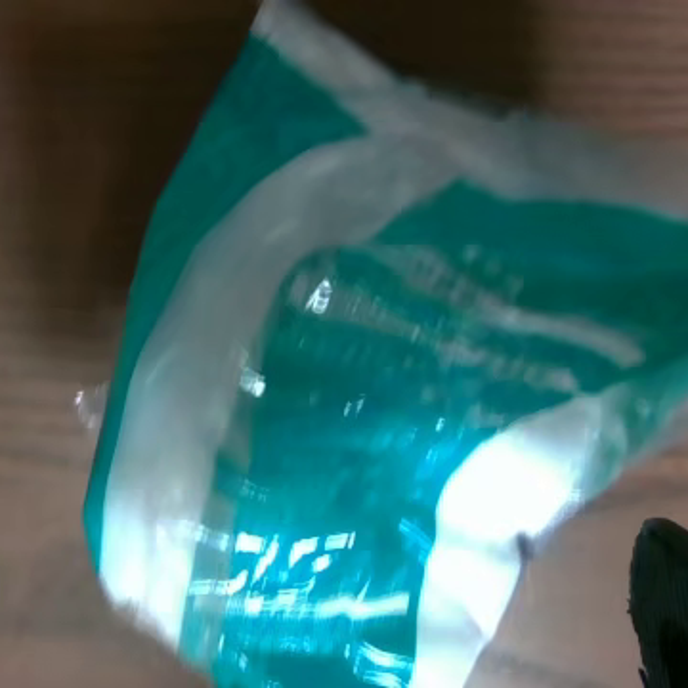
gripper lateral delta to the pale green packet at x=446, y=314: right by 2cm
